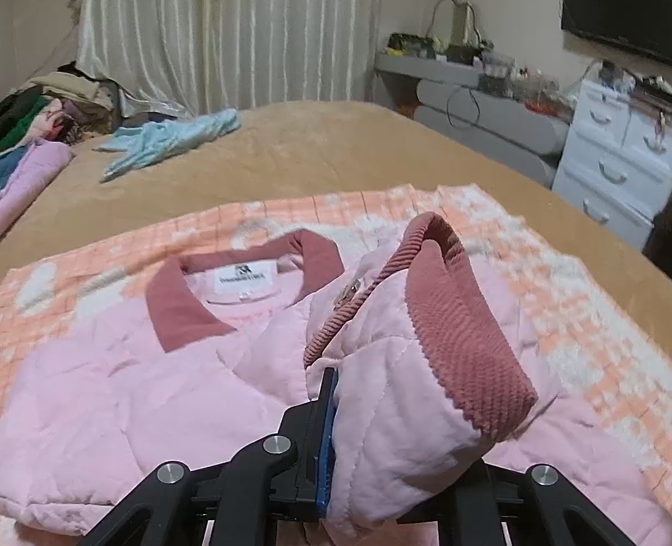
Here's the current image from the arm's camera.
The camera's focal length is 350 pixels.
Locate a bed with one point.
(334, 140)

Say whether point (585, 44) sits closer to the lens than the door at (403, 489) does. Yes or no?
Can't see any door.

Depth to point (259, 110), please. (in inches) Number only.
53.0

